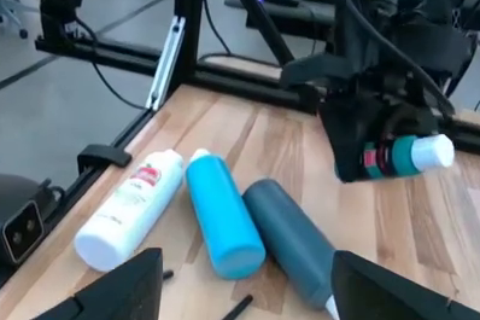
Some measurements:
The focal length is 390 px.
From the camera's view, relative to the white cap at (432,147), the light blue bottle is on the left.
In image terms, the vertical direction the white cap at (432,147) must move to reach the light blue bottle is down.
